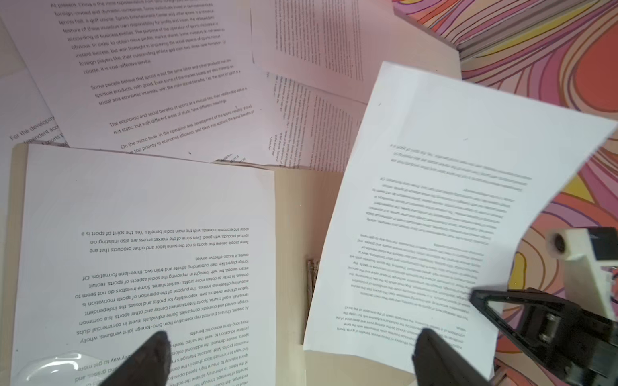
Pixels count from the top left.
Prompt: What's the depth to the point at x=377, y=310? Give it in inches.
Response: Seen from the camera, the point at x=377, y=310 lies at a depth of 13.1 in.

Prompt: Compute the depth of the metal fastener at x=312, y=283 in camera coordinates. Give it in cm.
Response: The distance between the lens and the metal fastener at x=312, y=283 is 33.8 cm.

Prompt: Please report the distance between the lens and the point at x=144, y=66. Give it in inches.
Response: The camera is separated from the point at x=144, y=66 by 9.6 in.

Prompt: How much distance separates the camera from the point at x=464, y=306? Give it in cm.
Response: The point at x=464, y=306 lies at roughly 33.3 cm from the camera.

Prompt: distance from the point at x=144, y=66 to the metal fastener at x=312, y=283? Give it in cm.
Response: The straight-line distance between the point at x=144, y=66 and the metal fastener at x=312, y=283 is 28.5 cm.

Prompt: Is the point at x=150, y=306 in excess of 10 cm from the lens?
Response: yes

